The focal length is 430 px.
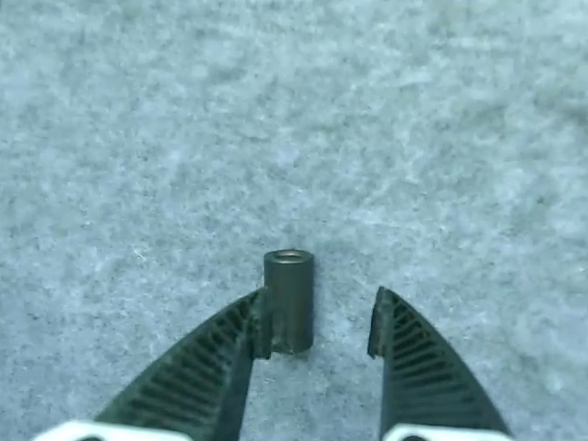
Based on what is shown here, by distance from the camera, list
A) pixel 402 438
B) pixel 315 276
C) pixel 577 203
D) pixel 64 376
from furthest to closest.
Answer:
1. pixel 64 376
2. pixel 315 276
3. pixel 577 203
4. pixel 402 438

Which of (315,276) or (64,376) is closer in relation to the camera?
(315,276)

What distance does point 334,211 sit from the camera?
15.3 centimetres

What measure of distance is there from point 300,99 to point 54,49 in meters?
0.10

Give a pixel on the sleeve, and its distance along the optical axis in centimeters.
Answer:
[289, 300], 14.9 centimeters

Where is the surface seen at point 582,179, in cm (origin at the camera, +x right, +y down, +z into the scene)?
(8.7, -1.3, 12.9)

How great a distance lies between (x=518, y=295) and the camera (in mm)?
141

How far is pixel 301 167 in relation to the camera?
15.4 centimetres

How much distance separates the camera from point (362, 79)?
0.14 meters

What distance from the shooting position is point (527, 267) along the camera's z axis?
138 mm

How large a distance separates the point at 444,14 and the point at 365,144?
45mm

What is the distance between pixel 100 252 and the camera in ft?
0.61

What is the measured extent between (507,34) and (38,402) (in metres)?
0.25

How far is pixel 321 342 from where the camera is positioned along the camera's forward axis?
0.16 m

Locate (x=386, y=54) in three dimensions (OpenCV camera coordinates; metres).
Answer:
(0.030, -0.053, 0.139)

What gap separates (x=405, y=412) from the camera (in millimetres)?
81

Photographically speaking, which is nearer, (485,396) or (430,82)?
(485,396)

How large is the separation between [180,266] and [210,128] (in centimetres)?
5.6
